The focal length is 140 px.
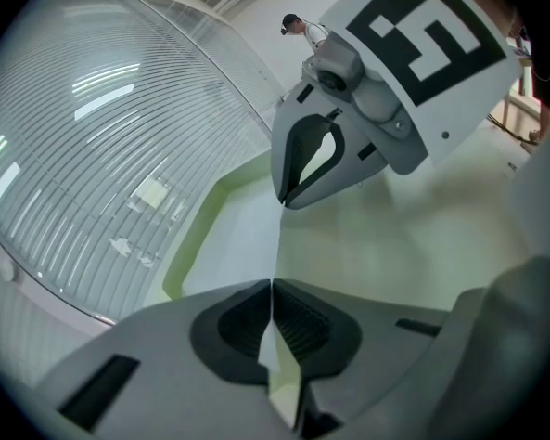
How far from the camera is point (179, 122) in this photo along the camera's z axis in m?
0.31

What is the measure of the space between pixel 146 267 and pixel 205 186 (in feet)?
0.84

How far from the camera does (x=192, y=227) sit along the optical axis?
0.742 feet

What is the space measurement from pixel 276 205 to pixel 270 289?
142 mm

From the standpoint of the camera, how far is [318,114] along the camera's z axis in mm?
88

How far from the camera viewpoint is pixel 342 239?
0.15 metres

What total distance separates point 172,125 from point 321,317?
1.626ft

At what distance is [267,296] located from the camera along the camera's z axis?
10.1 centimetres

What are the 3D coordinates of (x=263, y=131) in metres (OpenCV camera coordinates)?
(-0.067, -0.551, 0.774)

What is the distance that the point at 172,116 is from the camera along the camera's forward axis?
0.954 feet

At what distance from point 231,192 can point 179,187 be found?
0.13m

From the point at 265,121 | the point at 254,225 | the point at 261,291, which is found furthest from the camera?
the point at 265,121

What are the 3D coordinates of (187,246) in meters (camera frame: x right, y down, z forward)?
(-0.149, 0.047, 0.215)

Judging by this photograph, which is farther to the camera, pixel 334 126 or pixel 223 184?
pixel 223 184

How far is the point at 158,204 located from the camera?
0.24 m

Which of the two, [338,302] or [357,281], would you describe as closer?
[338,302]

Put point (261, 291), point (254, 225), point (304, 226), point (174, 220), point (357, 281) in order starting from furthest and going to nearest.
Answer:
point (174, 220) > point (254, 225) > point (304, 226) > point (357, 281) > point (261, 291)

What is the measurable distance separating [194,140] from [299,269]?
1.474 ft

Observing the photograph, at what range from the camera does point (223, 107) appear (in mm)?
497

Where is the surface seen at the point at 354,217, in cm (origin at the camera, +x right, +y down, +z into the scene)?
(9.3, -0.2, 15.2)

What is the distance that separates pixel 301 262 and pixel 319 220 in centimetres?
5.5

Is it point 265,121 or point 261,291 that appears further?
point 265,121

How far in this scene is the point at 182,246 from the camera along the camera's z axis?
20.3 cm
